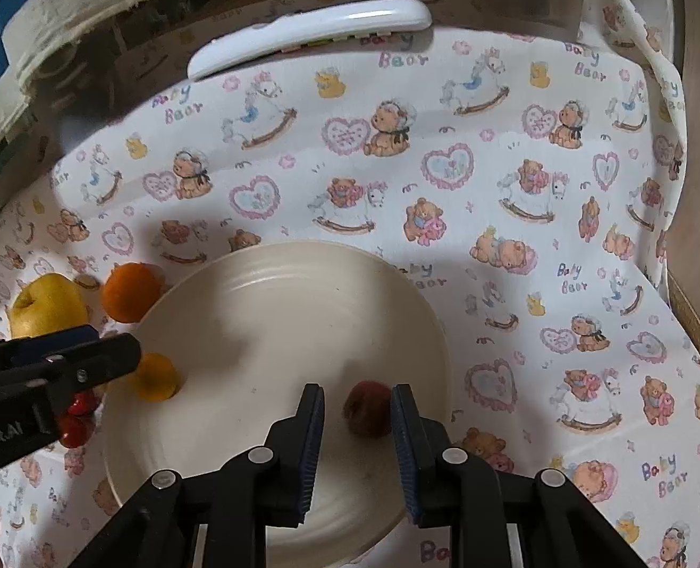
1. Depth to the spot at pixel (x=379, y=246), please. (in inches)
9.2 in
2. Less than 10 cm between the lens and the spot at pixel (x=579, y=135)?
Nope
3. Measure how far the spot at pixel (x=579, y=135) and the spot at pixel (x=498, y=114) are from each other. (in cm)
6.9 cm
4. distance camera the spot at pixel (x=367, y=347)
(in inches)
6.7 in
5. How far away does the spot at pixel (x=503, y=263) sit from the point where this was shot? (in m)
0.217 m
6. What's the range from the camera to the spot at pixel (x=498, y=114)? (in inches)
6.9 in
